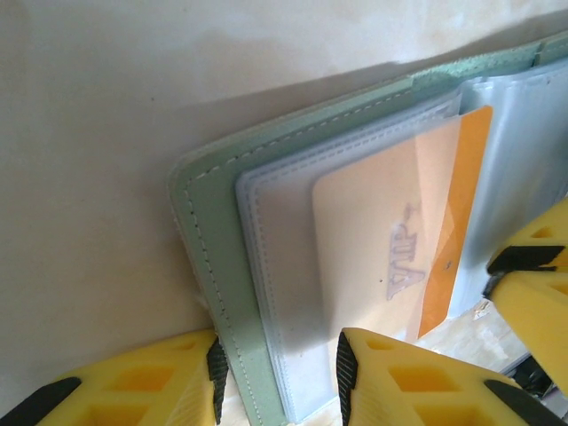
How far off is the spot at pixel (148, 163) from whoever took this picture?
6.1cm.
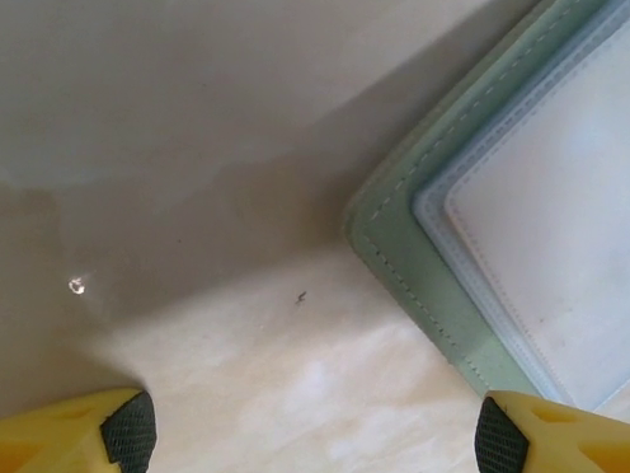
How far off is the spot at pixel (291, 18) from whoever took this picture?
7.0cm.
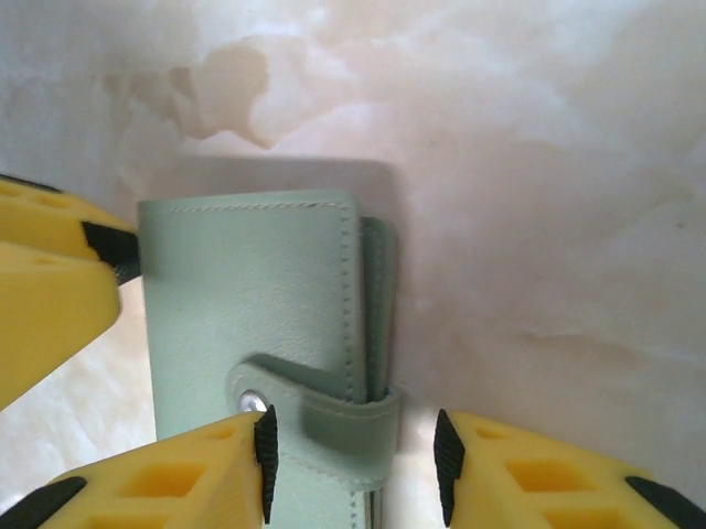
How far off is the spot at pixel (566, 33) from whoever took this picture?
8.0cm.
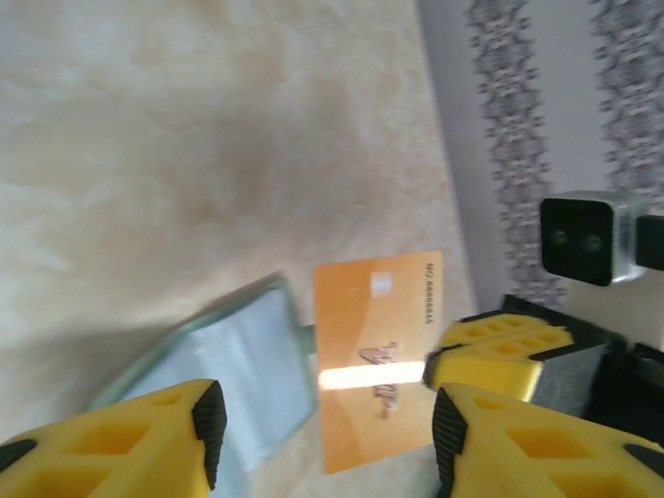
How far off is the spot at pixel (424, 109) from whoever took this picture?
48.9cm.
